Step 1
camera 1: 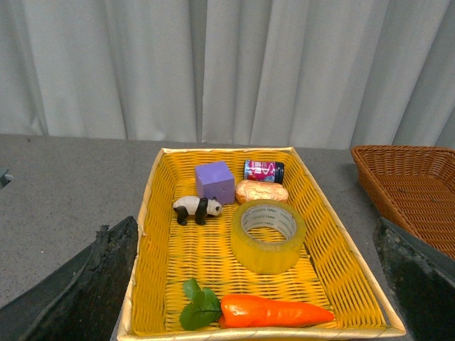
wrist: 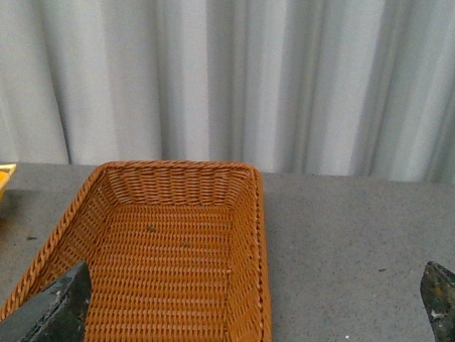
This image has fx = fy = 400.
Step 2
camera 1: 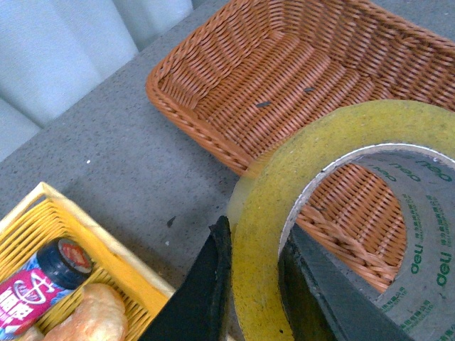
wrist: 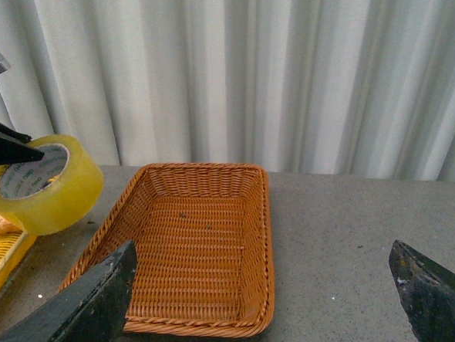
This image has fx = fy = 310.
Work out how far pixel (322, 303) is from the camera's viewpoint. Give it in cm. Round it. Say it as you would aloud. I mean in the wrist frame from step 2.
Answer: Forty centimetres.
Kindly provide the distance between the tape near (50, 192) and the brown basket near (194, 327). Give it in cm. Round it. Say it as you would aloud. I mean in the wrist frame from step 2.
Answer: Twenty centimetres.
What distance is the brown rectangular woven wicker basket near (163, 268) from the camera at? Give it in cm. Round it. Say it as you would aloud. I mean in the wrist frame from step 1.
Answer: Forty-eight centimetres.
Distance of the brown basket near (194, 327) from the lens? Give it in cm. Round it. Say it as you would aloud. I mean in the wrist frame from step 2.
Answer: Thirty centimetres.
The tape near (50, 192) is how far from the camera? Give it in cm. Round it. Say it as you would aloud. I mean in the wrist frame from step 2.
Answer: Thirty-two centimetres.
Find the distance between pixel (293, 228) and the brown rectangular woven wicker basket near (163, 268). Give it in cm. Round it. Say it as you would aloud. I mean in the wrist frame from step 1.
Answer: Twenty centimetres.
